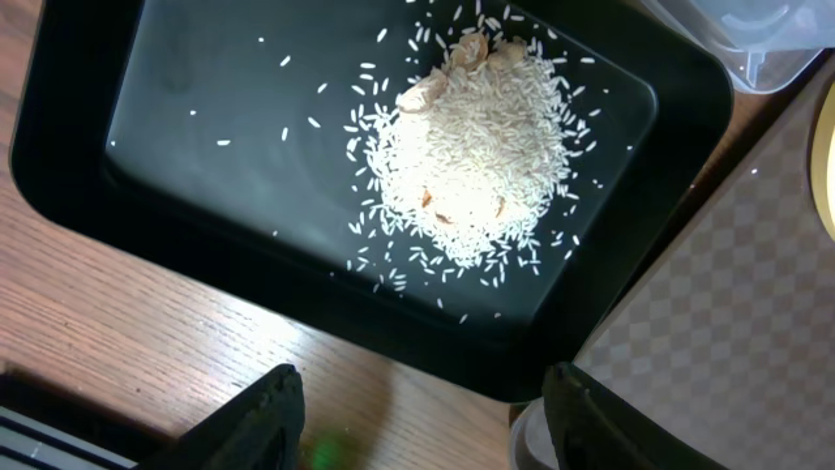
Input: how far is the black tray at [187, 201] off the gripper centerline, left or right?
Options: 12.2 centimetres left | 12.2 centimetres right
Output: 12.2 centimetres left
Input: Estimate how far from the lens the black tray is.
Options: 34.4 centimetres | 22.2 centimetres
Output: 22.2 centimetres
